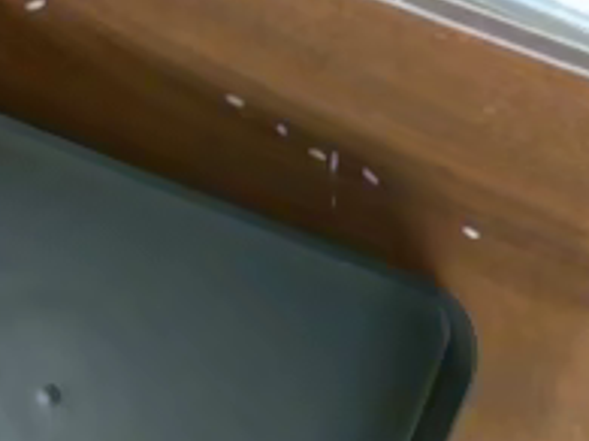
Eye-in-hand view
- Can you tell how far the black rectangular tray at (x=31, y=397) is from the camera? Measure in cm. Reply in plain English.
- From the viewpoint of this photo, the black rectangular tray at (x=31, y=397) is 37.3 cm away.
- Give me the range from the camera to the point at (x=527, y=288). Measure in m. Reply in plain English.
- In camera coordinates, the point at (x=527, y=288) has a depth of 0.338 m.
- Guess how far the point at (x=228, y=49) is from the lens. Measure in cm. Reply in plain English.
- The point at (x=228, y=49) has a depth from the camera of 35.6 cm.
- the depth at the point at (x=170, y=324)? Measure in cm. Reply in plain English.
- Along the camera's viewing axis, the point at (x=170, y=324) is 36.1 cm out.
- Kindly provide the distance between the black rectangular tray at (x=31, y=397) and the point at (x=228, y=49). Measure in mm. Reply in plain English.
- The actual distance between the black rectangular tray at (x=31, y=397) and the point at (x=228, y=49) is close to 142 mm.
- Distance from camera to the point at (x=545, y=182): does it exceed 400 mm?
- no
